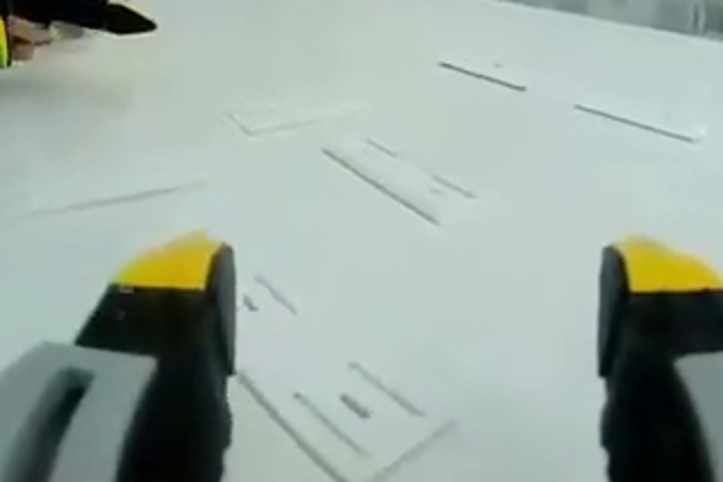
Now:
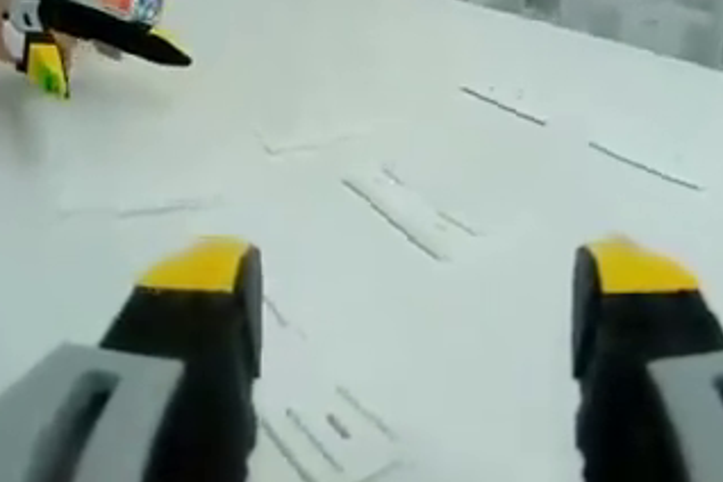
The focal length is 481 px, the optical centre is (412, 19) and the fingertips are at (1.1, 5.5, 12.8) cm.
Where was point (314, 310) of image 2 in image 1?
[310, 284]
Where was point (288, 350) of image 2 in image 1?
[287, 329]
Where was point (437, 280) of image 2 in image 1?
[436, 244]
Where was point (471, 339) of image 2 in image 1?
[483, 301]
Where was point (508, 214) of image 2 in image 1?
[501, 176]
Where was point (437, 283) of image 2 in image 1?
[436, 246]
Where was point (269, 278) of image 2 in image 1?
[246, 269]
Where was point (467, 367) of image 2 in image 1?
[483, 330]
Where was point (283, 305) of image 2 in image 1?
[276, 282]
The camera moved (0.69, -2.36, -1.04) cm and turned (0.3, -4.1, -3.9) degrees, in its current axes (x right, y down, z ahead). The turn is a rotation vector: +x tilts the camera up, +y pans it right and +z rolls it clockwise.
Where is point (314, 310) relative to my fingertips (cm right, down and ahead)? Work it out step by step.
In image 1: (310, 284)
Lens distortion: too large to triangulate
Depth by eye ~ 18.5 cm
Right of the camera ~ -4.4 cm
Down from the camera ~ 13.1 cm
From the fingertips = (right, down, depth) - fingertips = (-4.4, 13.1, 18.5) - (1.1, 5.5, 12.8) = (-5.5, 7.6, 5.7) cm
Between the fingers? no
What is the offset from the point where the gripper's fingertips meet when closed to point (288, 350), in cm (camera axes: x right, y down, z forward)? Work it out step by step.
In image 1: (287, 329)
Lens distortion: too large to triangulate
Depth by eye ~ 15.7 cm
Right of the camera ~ -5.0 cm
Down from the camera ~ 13.5 cm
From the fingertips = (right, down, depth) - fingertips = (-5.0, 13.5, 15.7) - (1.1, 5.5, 12.8) = (-6.1, 8.0, 2.9) cm
Between the fingers? no
